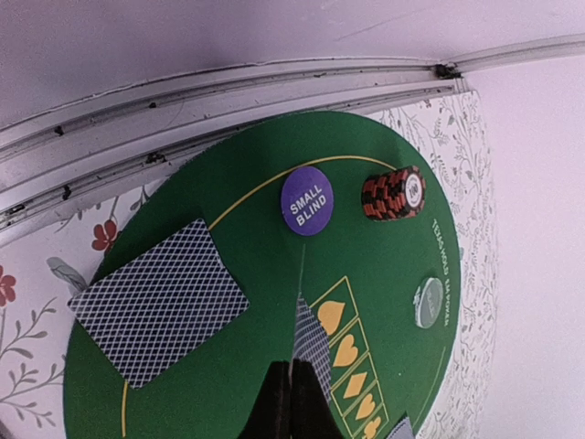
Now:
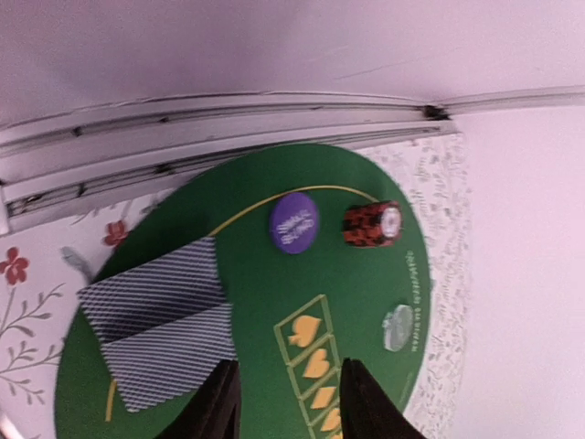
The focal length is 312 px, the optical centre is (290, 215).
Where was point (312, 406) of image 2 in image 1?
[344, 396]
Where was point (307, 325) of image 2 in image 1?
[331, 311]
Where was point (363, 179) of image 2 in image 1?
[378, 146]
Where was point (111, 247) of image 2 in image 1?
[103, 251]
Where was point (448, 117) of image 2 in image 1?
[460, 75]
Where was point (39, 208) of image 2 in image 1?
[24, 218]
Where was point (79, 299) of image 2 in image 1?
[73, 311]
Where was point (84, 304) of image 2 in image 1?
[78, 315]
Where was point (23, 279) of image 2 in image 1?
[12, 298]
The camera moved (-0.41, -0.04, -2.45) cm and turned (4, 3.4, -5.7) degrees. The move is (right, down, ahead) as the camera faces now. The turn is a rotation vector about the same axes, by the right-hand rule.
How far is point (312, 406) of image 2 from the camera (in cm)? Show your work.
Same point in image 1: (344, 396)
Lens distortion: too large to triangulate
Depth ≈ 26.5 cm
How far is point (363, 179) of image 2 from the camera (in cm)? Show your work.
Same point in image 1: (378, 146)
Lens distortion: small
With the camera's turn undone = (378, 146) rotated by (-4, -3.4, 5.7) degrees = (363, 177)
Shift in y = 177 - 179 = -2 px, too small to triangulate
Depth ≈ 29.6 cm
